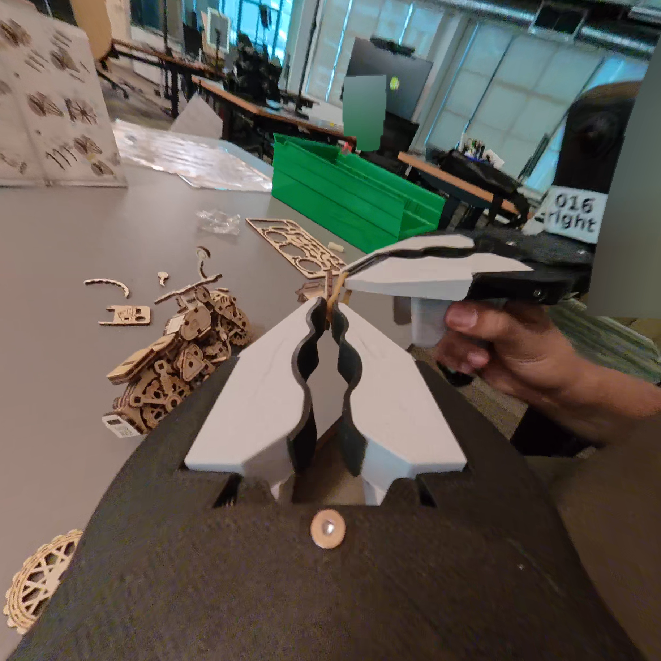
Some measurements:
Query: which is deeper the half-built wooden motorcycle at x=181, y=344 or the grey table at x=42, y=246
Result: Farther: the grey table
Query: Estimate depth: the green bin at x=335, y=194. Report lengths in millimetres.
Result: The green bin at x=335, y=194 sits about 490 millimetres away.
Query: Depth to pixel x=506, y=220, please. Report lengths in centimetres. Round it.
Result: It's roughly 147 centimetres from the lens.
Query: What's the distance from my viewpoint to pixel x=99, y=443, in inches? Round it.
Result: That's 6 inches.
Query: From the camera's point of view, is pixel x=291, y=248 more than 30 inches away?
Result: No.
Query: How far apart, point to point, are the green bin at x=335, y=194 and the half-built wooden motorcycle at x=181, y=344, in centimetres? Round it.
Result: ~40 centimetres
